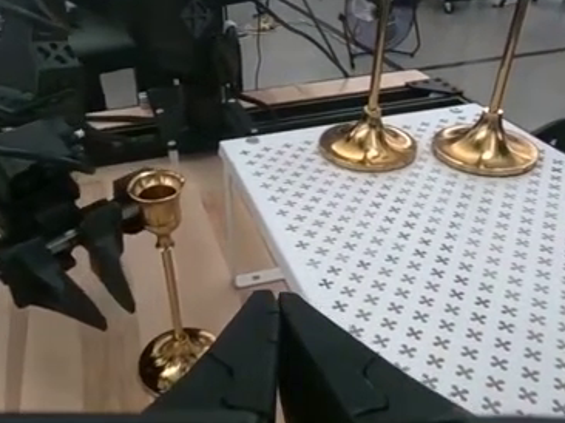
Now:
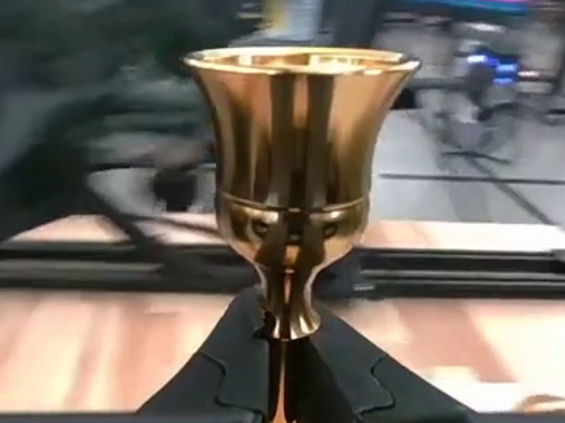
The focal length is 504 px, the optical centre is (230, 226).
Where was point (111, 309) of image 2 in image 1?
hidden
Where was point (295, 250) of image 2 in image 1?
moved
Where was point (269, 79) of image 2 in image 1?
moved
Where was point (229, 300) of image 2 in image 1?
[144, 164]
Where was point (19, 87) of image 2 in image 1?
moved
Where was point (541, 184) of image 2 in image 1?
[443, 68]
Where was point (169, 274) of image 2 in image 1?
[88, 153]
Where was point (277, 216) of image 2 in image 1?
moved
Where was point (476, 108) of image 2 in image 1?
[373, 6]
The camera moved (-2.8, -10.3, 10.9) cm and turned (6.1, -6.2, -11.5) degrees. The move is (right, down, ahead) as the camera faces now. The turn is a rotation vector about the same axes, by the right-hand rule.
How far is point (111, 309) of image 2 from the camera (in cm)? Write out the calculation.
Match in image 1: hidden, so can't triangulate
Depth ≈ 51.8 cm
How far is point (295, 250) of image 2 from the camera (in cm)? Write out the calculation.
Match in image 1: it moved, so can't triangulate
Depth ≈ 8.4 cm
